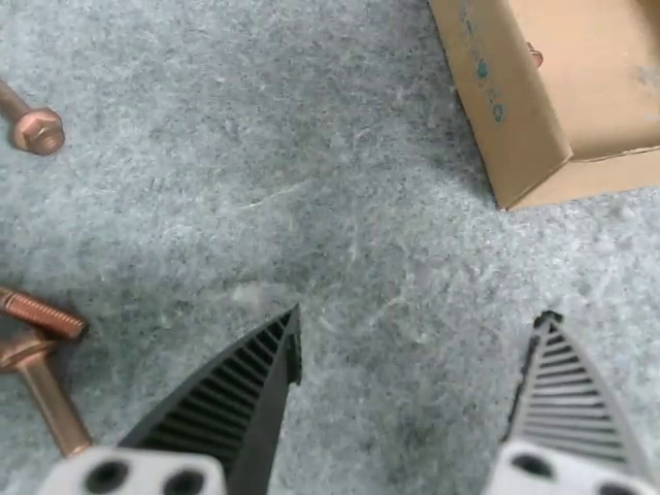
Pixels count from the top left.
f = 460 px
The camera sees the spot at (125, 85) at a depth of 21.6cm.
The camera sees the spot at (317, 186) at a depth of 21.2cm.
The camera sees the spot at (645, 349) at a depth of 20.8cm.
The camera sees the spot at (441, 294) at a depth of 20.3cm.
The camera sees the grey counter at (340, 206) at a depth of 21.0cm.
